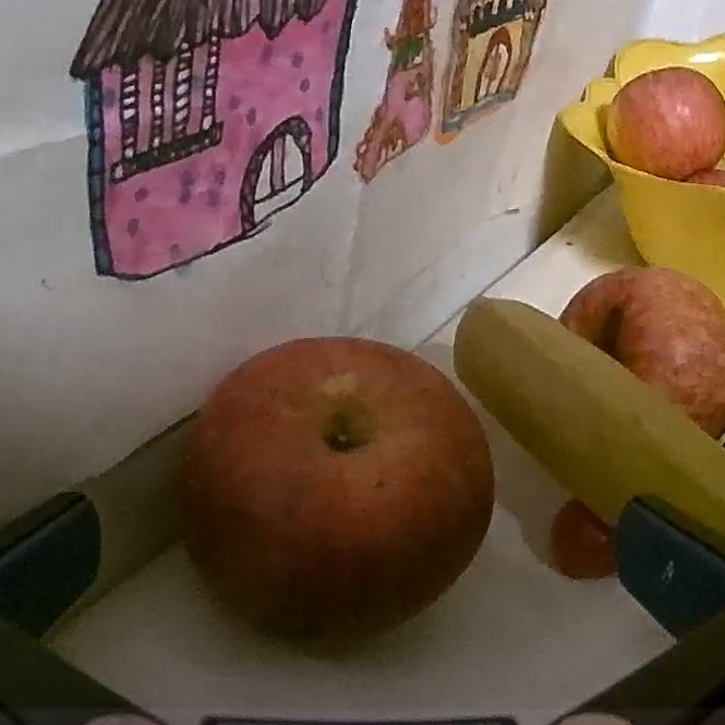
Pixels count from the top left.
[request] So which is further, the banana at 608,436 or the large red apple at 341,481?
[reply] the banana
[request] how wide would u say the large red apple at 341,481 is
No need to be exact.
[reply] 6 centimeters
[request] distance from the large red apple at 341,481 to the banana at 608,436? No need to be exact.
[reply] 7 centimeters
